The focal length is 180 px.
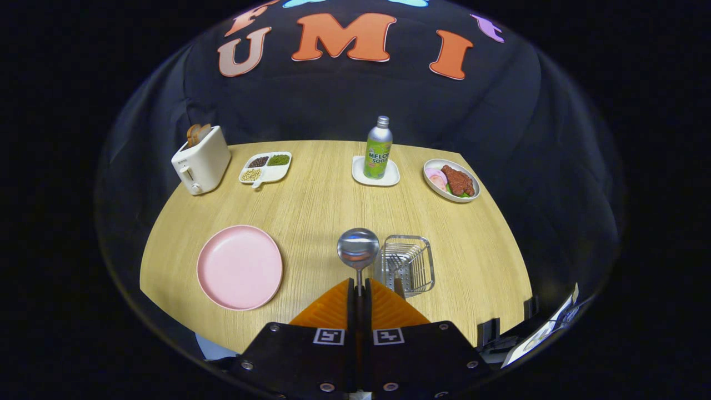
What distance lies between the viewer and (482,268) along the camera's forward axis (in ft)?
1.038

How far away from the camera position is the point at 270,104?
0.573m

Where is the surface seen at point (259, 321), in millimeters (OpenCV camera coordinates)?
(-175, 228, 219)

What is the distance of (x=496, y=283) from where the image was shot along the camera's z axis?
28.5 centimetres

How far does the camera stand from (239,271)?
0.281m

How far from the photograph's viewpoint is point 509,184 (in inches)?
27.09

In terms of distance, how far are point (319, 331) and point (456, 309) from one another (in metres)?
0.316

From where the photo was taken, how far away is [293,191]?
0.451 metres

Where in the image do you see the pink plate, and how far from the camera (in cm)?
[240, 266], 28.8 cm

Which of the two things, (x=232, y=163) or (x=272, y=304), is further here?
(x=232, y=163)

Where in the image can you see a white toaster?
[200, 161]

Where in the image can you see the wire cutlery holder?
(408,263)

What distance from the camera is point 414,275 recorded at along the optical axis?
1.003ft

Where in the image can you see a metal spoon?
(358, 248)

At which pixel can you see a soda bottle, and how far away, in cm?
(378, 149), 41.2 cm

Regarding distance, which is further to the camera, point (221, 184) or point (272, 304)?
point (221, 184)

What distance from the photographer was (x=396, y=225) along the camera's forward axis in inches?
15.51

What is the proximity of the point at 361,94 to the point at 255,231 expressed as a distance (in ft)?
2.056

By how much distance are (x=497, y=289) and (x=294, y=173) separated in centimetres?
63.4

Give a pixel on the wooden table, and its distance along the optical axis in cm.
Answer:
(316,205), 42.3 cm

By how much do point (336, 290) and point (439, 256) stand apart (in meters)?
0.290

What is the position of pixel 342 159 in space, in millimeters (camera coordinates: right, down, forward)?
(-56, -179, 570)

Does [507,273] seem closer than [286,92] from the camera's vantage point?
Yes
